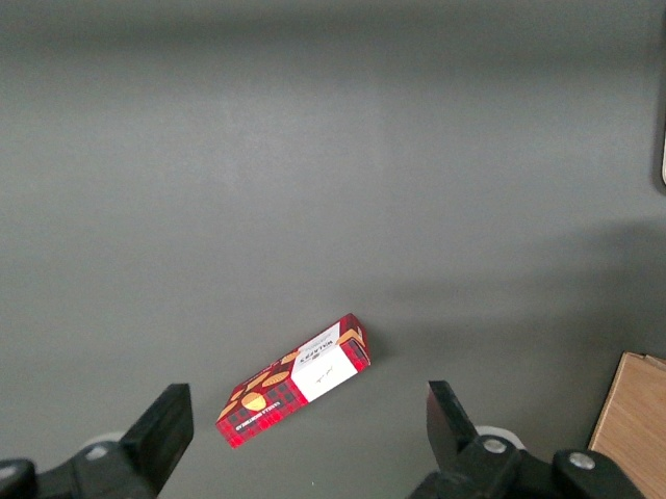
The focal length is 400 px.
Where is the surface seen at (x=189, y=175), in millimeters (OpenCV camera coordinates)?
(-195, -106, 537)

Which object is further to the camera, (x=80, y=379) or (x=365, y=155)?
(x=80, y=379)

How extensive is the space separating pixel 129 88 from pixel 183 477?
57.0 cm

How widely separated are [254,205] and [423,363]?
32.0cm

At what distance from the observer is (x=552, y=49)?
1.642 ft

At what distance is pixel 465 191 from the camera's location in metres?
0.531

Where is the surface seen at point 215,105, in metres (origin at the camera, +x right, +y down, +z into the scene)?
(-0.156, -0.194, 0.523)

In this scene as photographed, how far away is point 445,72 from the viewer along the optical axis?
0.507 meters

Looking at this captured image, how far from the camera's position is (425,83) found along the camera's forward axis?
1.676 ft

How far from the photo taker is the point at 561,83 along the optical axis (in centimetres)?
50.8

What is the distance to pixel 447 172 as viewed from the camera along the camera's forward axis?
1.732 ft

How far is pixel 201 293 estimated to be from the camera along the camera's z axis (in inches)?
22.10

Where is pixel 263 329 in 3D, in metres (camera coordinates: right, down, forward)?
(-0.101, 0.104, 0.567)

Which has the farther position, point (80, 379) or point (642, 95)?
point (80, 379)

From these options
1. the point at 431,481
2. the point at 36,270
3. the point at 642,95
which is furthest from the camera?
the point at 36,270

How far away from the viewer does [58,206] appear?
0.548m

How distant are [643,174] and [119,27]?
703 mm

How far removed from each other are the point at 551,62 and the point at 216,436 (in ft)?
2.267

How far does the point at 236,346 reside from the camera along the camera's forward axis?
1.880 feet

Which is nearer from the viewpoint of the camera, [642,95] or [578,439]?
[642,95]

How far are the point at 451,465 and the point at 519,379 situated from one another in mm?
542

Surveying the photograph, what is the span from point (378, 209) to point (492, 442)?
1.485ft

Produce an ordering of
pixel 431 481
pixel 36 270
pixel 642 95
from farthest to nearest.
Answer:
pixel 36 270, pixel 642 95, pixel 431 481
